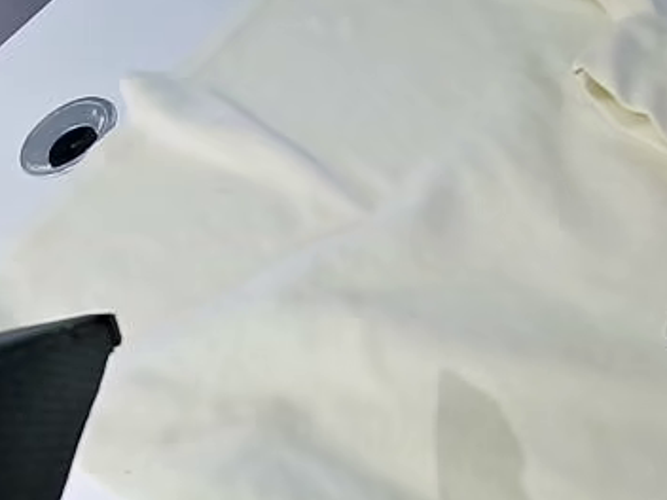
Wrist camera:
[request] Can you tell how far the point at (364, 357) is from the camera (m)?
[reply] 0.212 meters
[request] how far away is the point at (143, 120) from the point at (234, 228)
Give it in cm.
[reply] 11.4 centimeters
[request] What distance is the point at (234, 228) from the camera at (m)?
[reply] 0.287 meters
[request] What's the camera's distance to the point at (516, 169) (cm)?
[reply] 24.1 centimeters
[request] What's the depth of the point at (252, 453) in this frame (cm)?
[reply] 20.7 centimeters
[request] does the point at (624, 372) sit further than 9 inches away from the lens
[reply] no
